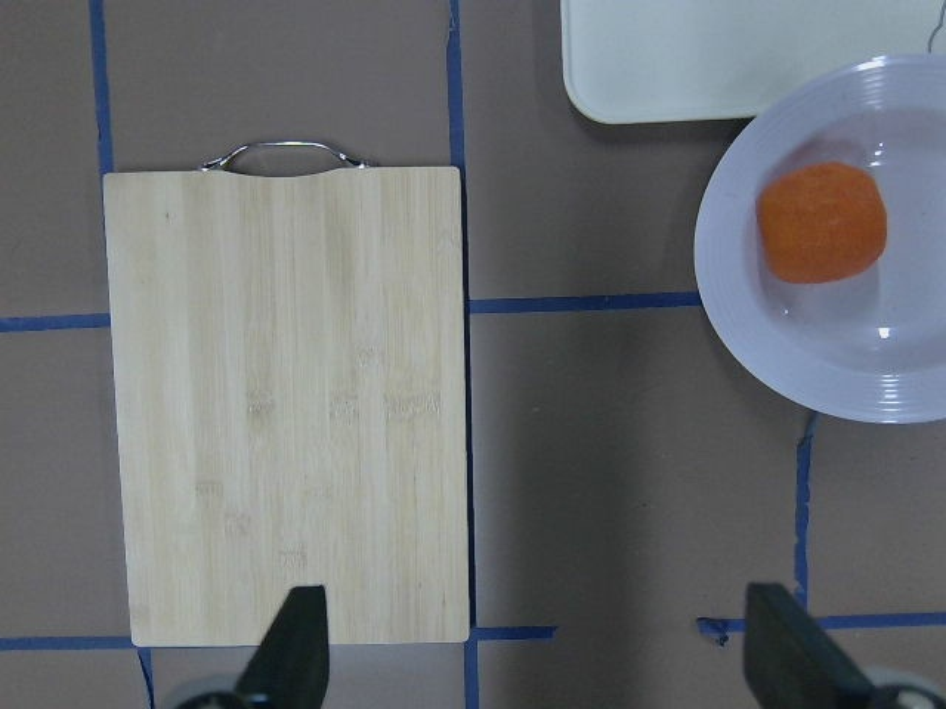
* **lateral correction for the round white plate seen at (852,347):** Right
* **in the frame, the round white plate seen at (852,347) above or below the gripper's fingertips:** Above
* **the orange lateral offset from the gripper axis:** Right 201 millimetres
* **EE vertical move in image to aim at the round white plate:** Up
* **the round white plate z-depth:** 472 millimetres
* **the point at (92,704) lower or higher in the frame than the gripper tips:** Lower
